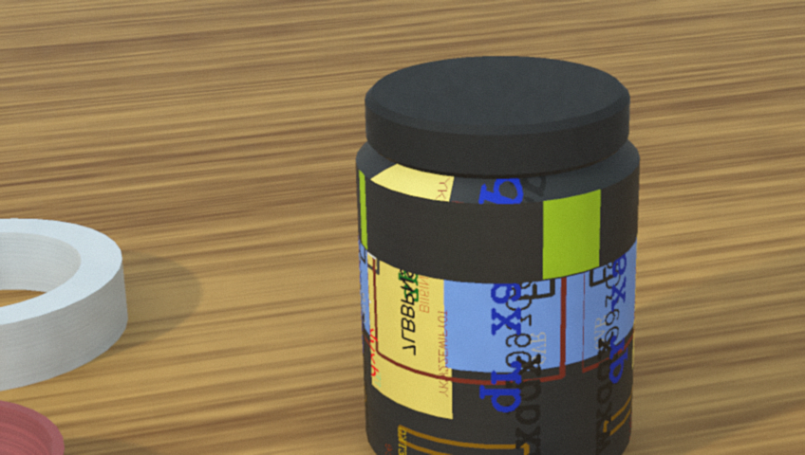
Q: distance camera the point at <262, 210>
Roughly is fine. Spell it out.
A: Six hundred seventy-eight millimetres.
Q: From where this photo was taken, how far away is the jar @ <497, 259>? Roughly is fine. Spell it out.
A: Four hundred fourteen millimetres.
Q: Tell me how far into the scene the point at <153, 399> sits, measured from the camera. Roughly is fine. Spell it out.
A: Five hundred thirteen millimetres.
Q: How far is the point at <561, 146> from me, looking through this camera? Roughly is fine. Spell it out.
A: Four hundred nine millimetres.
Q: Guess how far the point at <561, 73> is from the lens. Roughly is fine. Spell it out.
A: Four hundred fifty-one millimetres.
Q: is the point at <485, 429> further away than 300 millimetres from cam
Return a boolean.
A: True
